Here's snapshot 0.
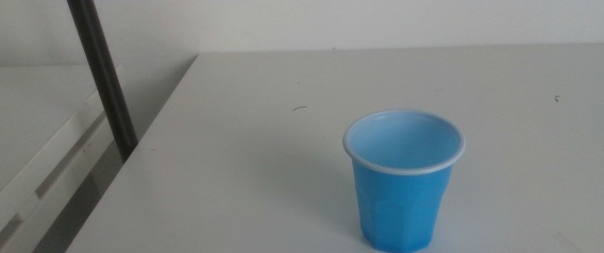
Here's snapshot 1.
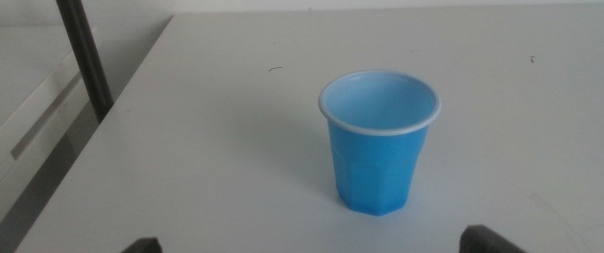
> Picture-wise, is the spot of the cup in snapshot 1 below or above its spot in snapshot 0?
above
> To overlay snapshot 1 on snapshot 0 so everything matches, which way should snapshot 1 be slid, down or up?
down
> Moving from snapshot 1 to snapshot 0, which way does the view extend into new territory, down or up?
up
